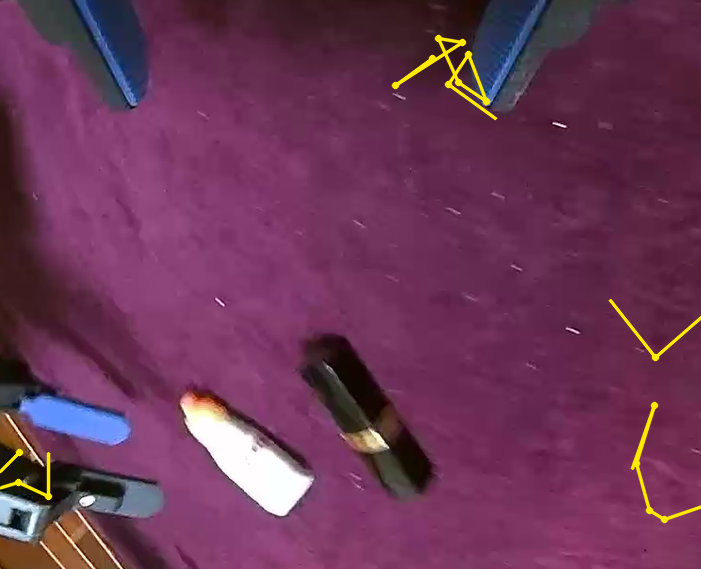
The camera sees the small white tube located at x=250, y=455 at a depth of 0.27 m.
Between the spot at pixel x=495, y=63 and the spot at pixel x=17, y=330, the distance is 0.38 m.
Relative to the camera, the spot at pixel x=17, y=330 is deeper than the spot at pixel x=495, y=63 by 0.26 m.
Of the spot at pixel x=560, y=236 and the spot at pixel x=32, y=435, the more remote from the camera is the spot at pixel x=32, y=435.
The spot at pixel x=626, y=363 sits 0.17 m from the camera.
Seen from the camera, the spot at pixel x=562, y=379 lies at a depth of 0.18 m.
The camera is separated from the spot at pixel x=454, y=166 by 0.16 m.
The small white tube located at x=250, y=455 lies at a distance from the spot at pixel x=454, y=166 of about 0.17 m.
